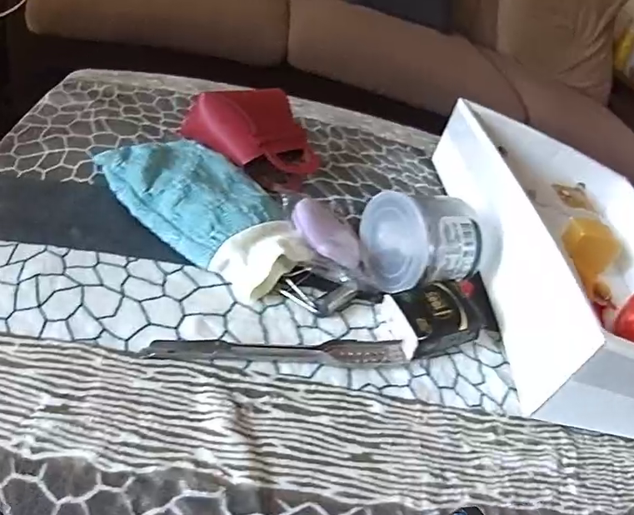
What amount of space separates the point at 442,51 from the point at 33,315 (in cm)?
121.6

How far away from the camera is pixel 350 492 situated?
0.972ft

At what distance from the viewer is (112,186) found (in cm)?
42.4

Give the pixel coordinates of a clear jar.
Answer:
(428, 238)

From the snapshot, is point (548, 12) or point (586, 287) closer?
point (586, 287)

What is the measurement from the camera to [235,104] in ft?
1.587

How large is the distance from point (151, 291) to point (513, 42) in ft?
5.255

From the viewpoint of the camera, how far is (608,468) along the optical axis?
384mm

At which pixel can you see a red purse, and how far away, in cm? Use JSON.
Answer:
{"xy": [245, 122], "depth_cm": 48.7}

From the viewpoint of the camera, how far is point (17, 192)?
409mm

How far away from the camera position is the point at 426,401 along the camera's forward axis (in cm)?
37.2

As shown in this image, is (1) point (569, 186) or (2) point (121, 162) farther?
(1) point (569, 186)

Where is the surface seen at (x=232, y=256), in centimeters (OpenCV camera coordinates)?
(-6.4, -0.1, 39.1)

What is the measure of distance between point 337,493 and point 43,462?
18.0 centimetres

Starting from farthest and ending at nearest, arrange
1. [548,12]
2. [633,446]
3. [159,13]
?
[548,12]
[159,13]
[633,446]

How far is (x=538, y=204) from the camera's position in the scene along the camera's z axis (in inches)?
27.75

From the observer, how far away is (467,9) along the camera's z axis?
5.094 ft

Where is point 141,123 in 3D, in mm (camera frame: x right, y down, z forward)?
(-191, -158, 548)

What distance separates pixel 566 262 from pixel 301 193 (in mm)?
248

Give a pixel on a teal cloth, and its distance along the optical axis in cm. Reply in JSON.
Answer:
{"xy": [187, 197], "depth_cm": 41.8}
